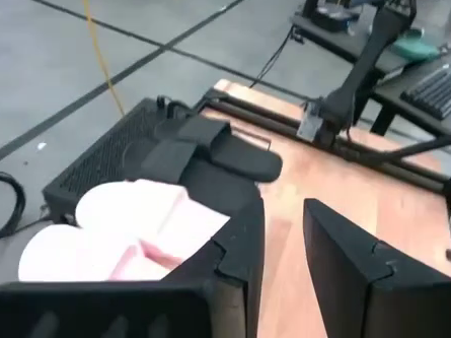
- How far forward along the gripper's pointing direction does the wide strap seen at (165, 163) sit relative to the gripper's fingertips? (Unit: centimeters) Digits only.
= 37.6
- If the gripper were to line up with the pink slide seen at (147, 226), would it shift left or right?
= left
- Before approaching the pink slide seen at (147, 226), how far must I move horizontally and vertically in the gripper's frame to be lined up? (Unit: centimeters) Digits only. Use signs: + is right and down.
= [-14.9, 16.7]
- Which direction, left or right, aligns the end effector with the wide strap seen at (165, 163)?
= left
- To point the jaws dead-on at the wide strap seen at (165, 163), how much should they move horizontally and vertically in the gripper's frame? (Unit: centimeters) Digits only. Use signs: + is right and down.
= [-15.2, 12.6]
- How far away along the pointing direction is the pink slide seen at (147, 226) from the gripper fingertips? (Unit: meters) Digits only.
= 0.262
